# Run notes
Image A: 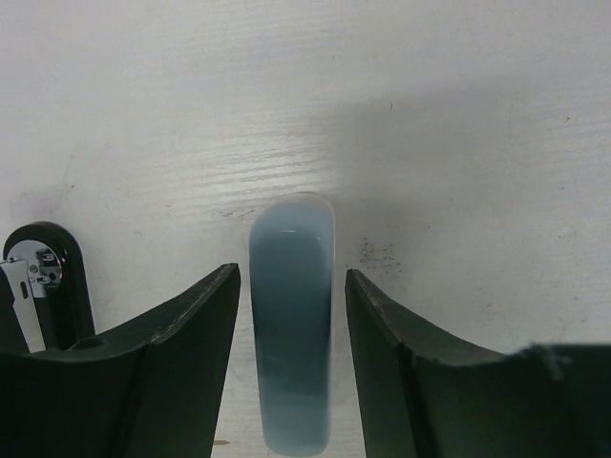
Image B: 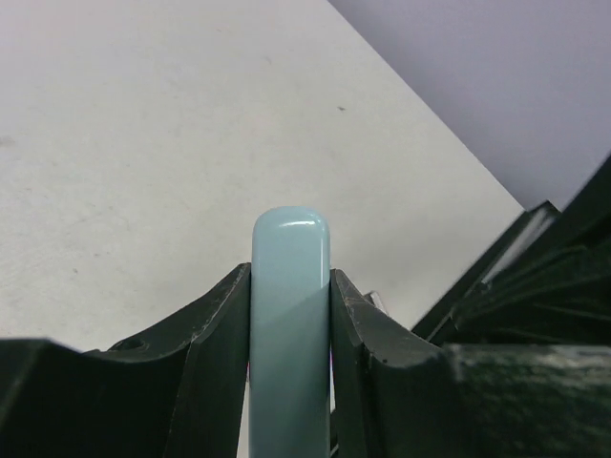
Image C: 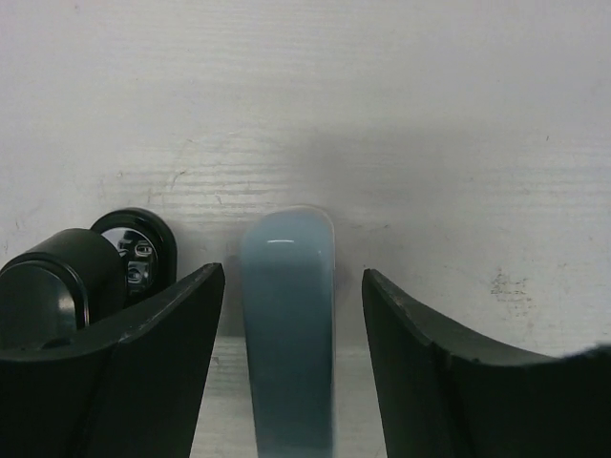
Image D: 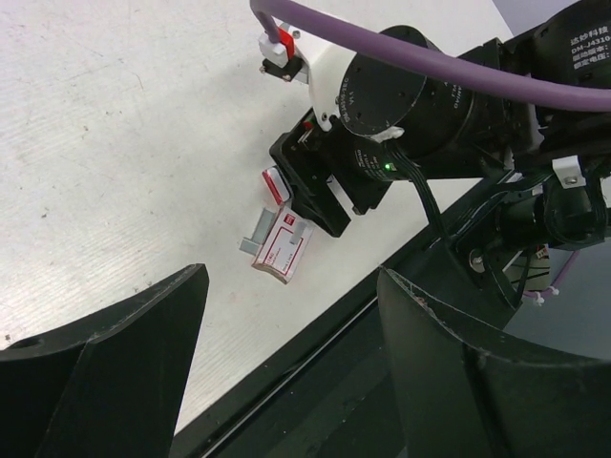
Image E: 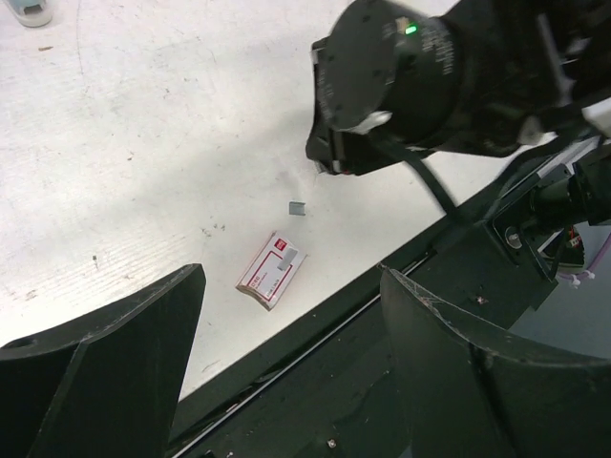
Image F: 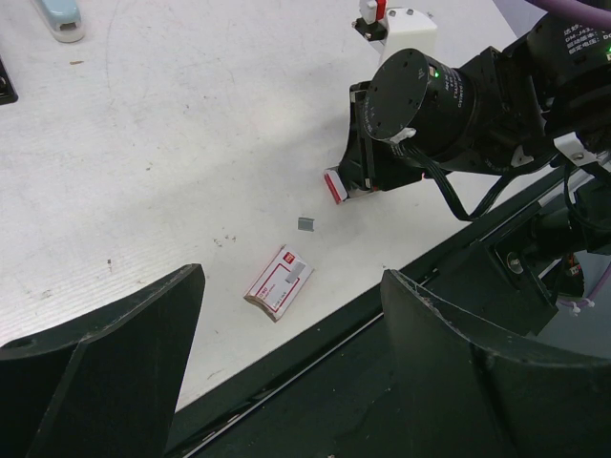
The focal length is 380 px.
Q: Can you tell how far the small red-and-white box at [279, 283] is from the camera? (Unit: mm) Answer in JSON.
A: {"result_mm": 367}
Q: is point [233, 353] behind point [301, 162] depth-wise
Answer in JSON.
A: {"result": false}
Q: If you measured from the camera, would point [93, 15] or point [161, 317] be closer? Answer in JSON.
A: {"result": "point [161, 317]"}
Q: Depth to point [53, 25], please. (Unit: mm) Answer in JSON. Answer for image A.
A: {"result_mm": 165}
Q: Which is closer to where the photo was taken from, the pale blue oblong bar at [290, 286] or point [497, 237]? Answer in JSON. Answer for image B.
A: {"result": "pale blue oblong bar at [290, 286]"}
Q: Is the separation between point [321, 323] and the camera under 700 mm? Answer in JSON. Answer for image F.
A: {"result": true}
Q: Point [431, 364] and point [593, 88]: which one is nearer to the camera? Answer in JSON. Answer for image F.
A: {"result": "point [431, 364]"}
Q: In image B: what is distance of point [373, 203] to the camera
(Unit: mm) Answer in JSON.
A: {"result_mm": 537}
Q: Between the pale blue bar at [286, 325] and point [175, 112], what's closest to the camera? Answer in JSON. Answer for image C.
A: {"result": "pale blue bar at [286, 325]"}
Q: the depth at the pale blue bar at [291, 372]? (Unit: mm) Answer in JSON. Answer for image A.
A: {"result_mm": 134}
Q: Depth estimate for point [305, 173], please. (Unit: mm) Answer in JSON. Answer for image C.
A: {"result_mm": 156}
